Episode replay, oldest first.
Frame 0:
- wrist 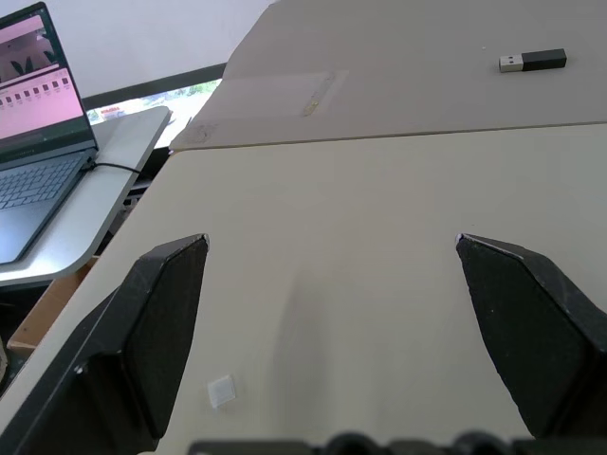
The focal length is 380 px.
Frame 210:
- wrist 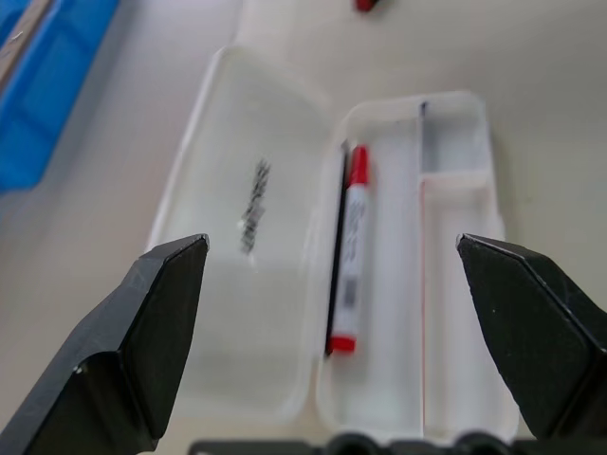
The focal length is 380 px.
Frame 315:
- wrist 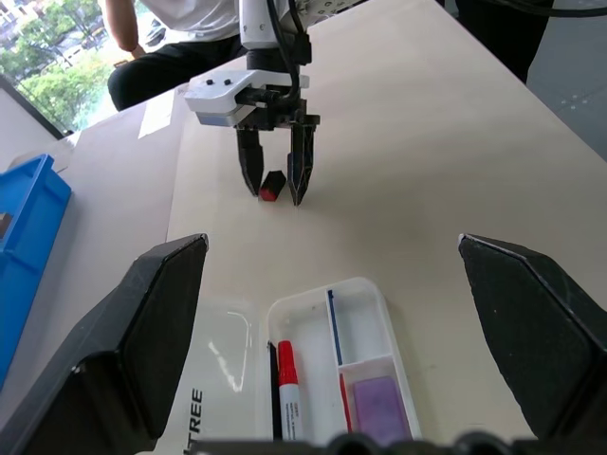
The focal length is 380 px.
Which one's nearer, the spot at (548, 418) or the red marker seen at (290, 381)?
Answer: The spot at (548, 418)
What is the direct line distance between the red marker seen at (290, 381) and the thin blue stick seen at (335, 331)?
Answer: 46mm
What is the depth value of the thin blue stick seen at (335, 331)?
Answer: 265mm
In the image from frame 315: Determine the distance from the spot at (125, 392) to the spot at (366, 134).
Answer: 364mm
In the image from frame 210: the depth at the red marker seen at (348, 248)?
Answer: 211mm
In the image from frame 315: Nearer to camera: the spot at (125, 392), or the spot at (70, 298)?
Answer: The spot at (125, 392)
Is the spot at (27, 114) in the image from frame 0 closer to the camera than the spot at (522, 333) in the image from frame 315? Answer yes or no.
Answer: No
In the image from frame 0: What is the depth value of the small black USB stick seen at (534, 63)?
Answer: 237mm
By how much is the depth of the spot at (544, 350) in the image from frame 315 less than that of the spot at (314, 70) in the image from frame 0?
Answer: 265mm
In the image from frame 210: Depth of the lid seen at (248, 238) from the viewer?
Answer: 188mm
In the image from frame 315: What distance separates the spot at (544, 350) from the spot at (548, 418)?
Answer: 13mm
